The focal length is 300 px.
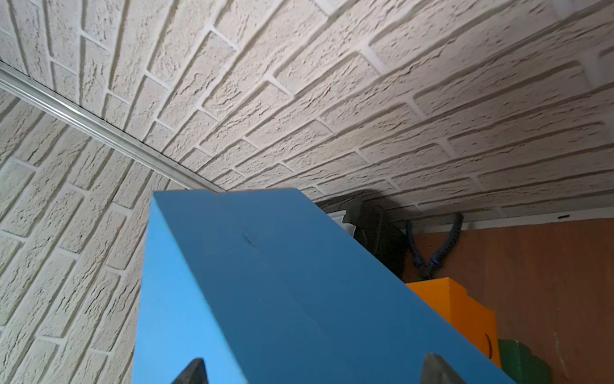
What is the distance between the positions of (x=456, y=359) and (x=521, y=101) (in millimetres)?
304

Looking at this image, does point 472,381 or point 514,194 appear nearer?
point 472,381

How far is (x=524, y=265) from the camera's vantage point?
17.95 inches

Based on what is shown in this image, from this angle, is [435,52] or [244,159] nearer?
[435,52]

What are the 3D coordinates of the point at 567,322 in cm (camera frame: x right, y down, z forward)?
(35.1, 16.3, 38.6)

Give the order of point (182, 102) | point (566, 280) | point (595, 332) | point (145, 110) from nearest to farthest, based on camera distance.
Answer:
point (595, 332) → point (566, 280) → point (182, 102) → point (145, 110)

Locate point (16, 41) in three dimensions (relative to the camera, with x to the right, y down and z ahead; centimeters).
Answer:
(-52.2, -25.1, 57.1)

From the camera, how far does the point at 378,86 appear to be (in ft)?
1.249

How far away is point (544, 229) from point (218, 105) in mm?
563

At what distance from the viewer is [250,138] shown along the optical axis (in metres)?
0.583

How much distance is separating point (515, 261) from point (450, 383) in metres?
0.497

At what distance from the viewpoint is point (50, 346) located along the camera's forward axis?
62.8 cm

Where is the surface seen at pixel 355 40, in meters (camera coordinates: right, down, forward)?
(0.054, -0.156, 0.338)

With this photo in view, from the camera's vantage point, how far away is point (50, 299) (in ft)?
2.112

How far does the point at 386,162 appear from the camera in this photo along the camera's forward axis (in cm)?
51.0

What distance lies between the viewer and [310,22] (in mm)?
337

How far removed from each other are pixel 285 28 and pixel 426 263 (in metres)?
0.469

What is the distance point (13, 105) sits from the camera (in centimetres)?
67.4

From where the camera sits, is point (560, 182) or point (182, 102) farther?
point (182, 102)

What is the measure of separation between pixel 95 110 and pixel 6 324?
44.0 cm

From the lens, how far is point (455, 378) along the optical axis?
0.077m

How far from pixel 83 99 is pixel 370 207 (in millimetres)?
657

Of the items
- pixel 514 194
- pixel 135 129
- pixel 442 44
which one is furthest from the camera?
pixel 135 129
